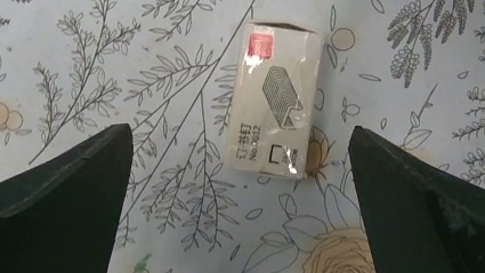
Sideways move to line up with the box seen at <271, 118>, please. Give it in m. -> Something like 0.011 metres to the right.
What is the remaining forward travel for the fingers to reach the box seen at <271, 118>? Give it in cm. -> About 1.4 centimetres.
